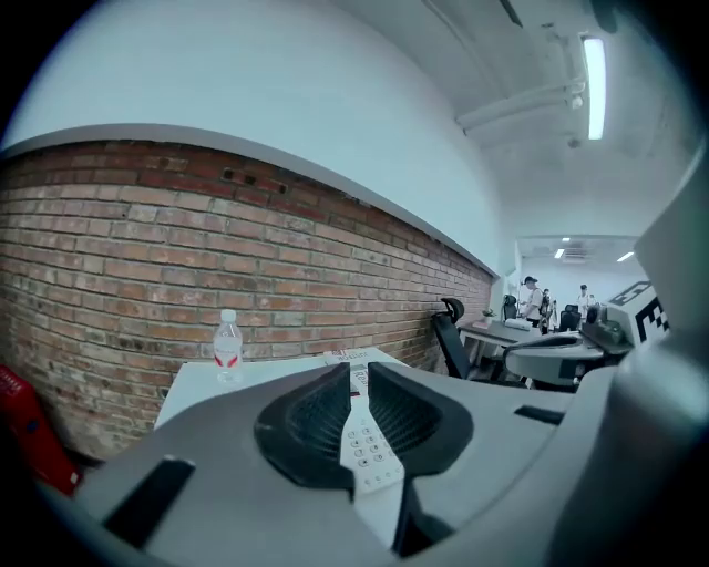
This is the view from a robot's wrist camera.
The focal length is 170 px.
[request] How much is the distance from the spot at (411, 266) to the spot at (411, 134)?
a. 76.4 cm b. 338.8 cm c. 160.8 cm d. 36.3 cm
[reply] a.
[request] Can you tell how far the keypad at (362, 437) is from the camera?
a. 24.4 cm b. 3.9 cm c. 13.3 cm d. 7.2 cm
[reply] a.
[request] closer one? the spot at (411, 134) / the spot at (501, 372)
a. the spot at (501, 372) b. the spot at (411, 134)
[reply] b.
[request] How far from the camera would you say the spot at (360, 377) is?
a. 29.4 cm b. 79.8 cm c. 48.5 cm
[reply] c.
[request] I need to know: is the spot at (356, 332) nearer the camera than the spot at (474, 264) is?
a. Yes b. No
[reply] a.
